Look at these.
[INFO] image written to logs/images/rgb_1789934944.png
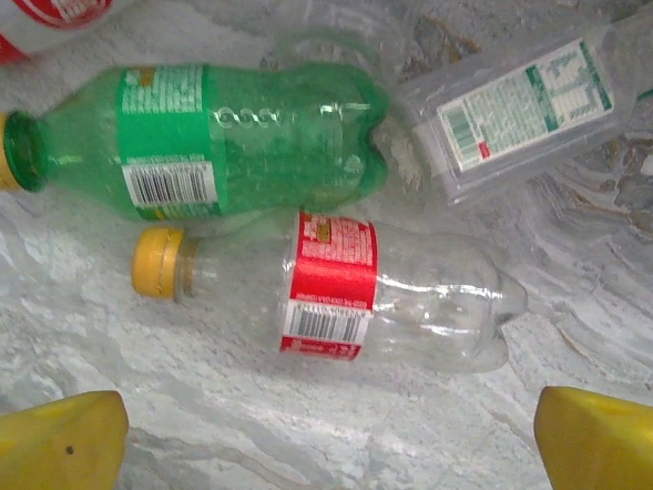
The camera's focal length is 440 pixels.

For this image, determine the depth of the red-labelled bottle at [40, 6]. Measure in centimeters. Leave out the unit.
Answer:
16.5
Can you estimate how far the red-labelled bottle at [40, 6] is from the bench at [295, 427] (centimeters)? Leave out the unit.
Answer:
21.6
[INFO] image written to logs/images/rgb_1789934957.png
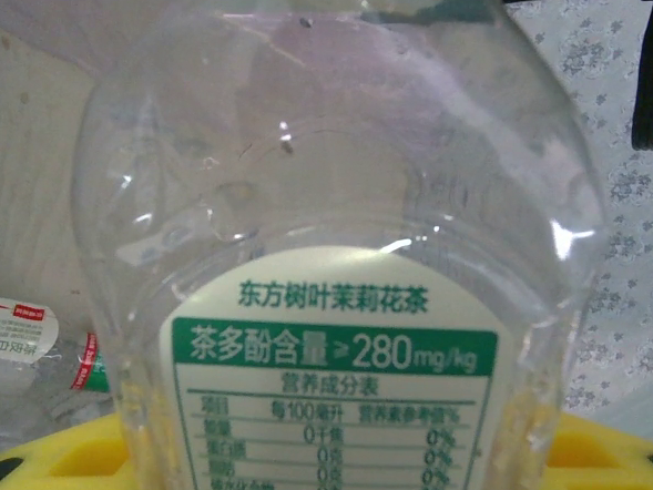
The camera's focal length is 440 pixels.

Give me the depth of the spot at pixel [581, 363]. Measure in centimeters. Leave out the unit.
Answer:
67.4
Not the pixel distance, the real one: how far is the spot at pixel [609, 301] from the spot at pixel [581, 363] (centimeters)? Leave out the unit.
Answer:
11.3
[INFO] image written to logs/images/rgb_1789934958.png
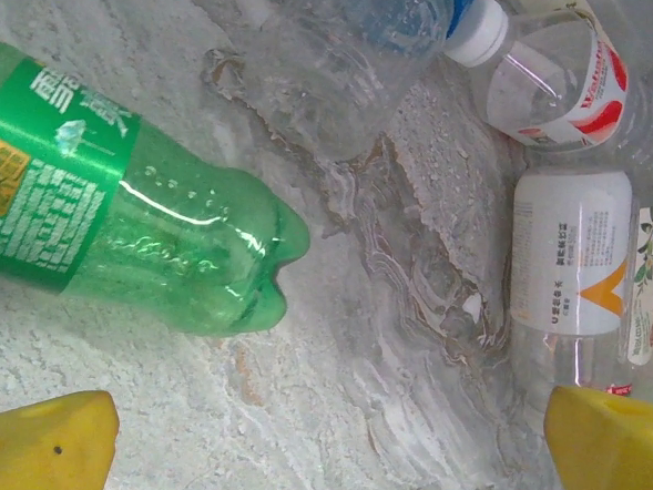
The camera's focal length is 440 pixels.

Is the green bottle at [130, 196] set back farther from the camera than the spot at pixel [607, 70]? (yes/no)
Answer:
no
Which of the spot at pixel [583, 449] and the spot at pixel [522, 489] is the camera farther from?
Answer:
spot at pixel [522, 489]
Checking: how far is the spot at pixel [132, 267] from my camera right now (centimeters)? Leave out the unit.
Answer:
12.1
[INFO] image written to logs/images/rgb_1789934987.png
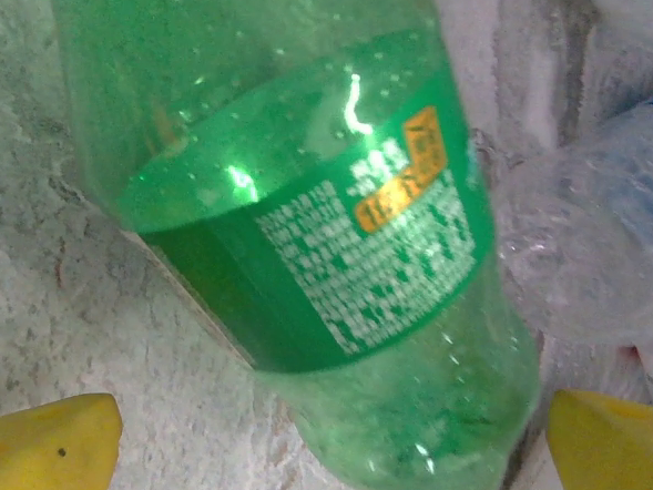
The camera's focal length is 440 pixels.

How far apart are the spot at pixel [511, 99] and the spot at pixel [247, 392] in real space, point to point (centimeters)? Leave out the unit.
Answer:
12.9
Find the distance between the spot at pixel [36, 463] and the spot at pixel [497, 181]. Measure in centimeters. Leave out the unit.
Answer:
15.0
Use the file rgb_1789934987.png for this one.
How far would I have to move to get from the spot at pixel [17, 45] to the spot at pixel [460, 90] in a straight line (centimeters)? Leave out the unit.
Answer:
11.4
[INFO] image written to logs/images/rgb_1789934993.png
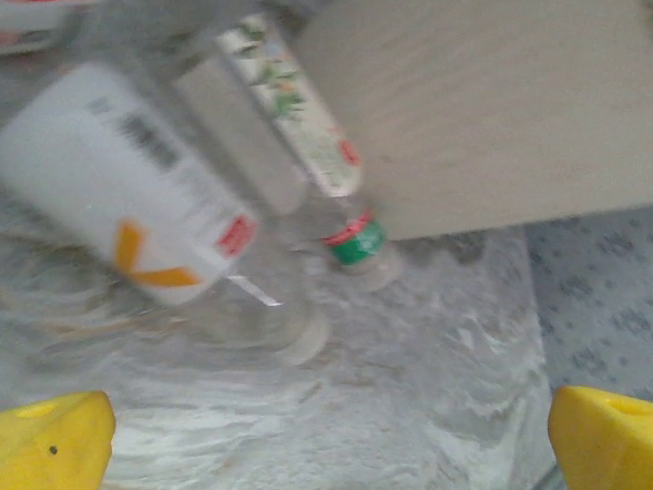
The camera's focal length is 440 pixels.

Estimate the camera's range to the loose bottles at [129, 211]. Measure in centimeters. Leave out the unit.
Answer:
18.0
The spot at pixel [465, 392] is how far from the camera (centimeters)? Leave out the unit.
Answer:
45.8
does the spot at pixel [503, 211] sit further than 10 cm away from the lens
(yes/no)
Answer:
yes
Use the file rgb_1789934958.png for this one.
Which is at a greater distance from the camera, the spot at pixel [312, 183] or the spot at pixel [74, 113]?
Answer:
spot at pixel [312, 183]
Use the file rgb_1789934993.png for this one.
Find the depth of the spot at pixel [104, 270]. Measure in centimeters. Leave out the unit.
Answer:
22.4
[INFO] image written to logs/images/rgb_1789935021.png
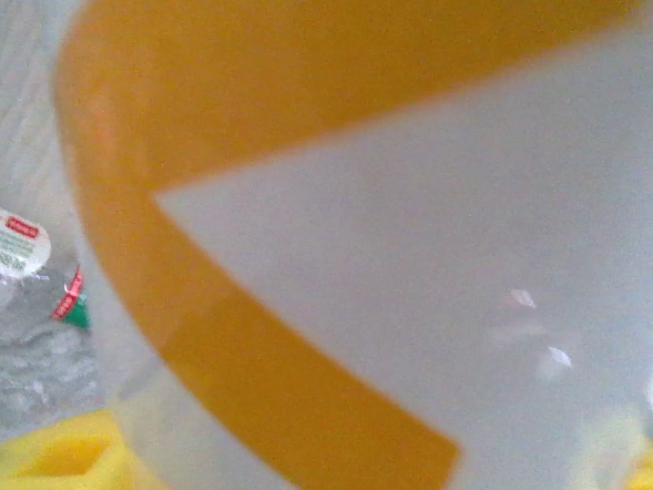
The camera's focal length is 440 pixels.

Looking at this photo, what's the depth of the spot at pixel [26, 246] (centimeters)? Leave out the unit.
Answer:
26.1
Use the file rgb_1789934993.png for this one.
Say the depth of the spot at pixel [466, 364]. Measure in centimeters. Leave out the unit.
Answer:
46.8
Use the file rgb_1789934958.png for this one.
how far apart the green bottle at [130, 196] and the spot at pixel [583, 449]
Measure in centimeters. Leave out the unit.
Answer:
11.7
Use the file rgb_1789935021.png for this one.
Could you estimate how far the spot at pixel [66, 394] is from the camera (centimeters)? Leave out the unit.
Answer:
29.5
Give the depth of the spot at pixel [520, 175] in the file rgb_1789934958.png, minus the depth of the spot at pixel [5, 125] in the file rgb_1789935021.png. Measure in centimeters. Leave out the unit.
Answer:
5.7
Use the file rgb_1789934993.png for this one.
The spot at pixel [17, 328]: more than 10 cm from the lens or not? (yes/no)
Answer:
yes
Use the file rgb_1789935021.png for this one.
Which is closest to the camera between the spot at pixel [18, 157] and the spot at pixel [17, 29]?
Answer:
spot at pixel [17, 29]
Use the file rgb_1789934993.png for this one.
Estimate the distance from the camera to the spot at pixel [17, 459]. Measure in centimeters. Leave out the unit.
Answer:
6.6
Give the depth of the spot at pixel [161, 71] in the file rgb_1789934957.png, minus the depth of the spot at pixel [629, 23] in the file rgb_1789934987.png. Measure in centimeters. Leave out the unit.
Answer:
6.8
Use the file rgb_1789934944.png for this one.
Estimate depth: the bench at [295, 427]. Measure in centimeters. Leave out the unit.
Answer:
22.3
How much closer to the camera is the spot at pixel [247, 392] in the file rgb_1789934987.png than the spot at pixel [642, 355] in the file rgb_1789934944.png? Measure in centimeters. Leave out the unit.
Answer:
11.9
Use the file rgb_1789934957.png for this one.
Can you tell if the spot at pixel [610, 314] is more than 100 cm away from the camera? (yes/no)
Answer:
no
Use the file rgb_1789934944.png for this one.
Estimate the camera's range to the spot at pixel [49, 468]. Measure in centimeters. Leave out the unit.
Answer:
6.9
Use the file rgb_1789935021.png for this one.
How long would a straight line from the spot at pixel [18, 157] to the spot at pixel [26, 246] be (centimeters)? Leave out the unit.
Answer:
5.5
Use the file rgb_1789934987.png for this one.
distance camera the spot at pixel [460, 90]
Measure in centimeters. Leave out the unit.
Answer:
13.5
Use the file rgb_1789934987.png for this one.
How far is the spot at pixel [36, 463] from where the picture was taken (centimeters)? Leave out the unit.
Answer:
6.8
